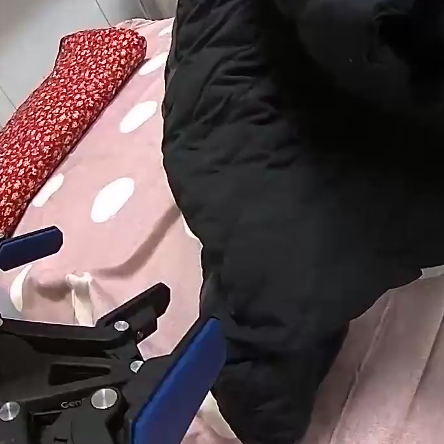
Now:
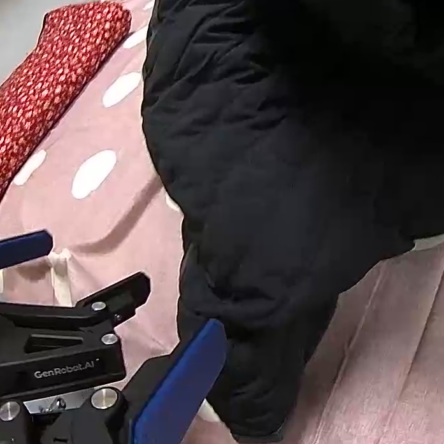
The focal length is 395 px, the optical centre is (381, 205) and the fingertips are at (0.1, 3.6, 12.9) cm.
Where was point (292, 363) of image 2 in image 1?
[305, 385]
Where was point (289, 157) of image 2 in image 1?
[302, 194]
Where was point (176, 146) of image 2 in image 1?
[197, 183]
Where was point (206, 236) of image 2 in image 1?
[226, 269]
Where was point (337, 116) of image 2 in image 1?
[348, 156]
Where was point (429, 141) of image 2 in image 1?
[433, 177]
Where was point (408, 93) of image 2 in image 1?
[413, 132]
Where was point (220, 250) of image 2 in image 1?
[239, 281]
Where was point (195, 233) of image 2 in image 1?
[216, 265]
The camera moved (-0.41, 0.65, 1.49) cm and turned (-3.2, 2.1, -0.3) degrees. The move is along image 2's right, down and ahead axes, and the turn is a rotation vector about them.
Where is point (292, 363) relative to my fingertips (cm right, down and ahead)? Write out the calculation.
Same point in image 1: (305, 385)
Lens distortion: too large to triangulate
Depth by eye ≈ 18.1 cm
Right of the camera ≈ -4.4 cm
Down from the camera ≈ 7.9 cm
From the fingertips = (right, down, depth) - fingertips = (-4.4, 7.9, 18.1) - (0.1, 3.6, 12.9) = (-4.5, 4.3, 5.2) cm
Is that point where the fingertips would close? no
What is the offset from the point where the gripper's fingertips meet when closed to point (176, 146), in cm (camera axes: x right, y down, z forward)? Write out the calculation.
Same point in image 1: (197, 183)
Lens distortion: too large to triangulate
Depth by eye ≈ 17.6 cm
Right of the camera ≈ -10.2 cm
Down from the camera ≈ -2.9 cm
From the fingertips = (right, down, depth) - fingertips = (-10.2, -2.9, 17.6) - (0.1, 3.6, 12.9) = (-10.3, -6.5, 4.7) cm
Is that point where the fingertips would close? no
